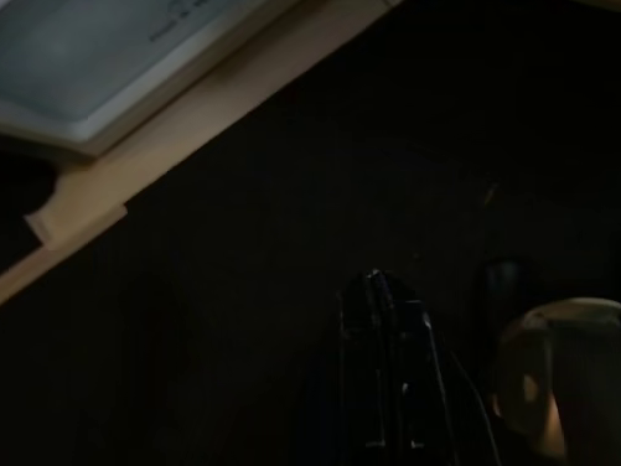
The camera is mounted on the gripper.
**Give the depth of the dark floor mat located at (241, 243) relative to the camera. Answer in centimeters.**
63 centimetres

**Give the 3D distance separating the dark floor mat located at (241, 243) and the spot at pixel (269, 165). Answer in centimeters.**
10 centimetres

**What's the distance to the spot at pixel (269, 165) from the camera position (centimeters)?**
63 centimetres

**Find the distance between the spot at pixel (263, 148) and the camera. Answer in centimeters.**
63 centimetres

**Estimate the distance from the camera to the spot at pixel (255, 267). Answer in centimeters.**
63 centimetres

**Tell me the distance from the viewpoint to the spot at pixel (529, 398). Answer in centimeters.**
33 centimetres

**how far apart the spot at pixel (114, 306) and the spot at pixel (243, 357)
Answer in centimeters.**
17 centimetres

